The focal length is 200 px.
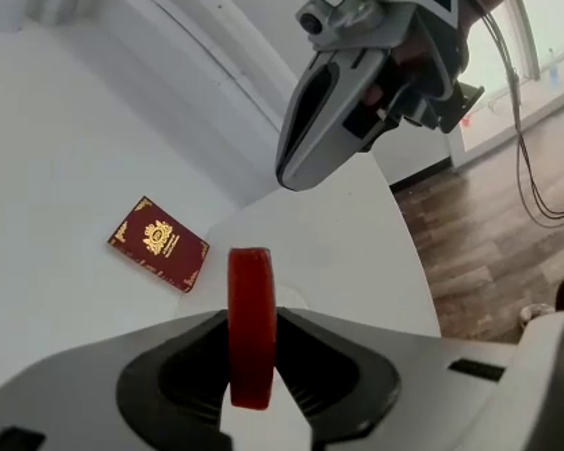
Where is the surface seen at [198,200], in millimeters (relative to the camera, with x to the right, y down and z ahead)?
(-326, -95, 744)

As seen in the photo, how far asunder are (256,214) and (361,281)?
0.382m

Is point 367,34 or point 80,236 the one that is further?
point 80,236

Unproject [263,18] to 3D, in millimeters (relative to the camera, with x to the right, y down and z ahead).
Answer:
(-43, -871, 607)

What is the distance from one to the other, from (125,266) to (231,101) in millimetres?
699

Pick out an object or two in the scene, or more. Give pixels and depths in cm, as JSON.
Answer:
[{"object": "meat", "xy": [250, 316], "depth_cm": 8.6}]

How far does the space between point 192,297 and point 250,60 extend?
81.3 centimetres

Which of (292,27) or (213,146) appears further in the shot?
(213,146)

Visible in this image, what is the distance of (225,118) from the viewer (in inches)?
36.34

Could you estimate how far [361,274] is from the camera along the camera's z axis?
28.3 cm

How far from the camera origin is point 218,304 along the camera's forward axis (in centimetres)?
44.1

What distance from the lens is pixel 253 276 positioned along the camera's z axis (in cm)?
9.1

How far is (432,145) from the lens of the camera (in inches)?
46.80

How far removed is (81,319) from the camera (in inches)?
12.44

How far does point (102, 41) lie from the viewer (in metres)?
0.492

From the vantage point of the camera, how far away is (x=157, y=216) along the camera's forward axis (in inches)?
21.04

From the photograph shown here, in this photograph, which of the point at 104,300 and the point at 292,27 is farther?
the point at 292,27

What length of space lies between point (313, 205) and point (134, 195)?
0.535m
